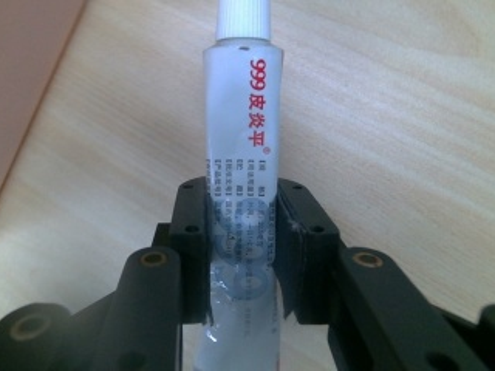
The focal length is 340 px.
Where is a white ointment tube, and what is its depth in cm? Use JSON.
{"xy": [243, 61], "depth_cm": 8.4}
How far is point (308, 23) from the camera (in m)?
0.121
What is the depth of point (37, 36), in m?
0.117
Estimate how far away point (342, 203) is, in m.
0.129
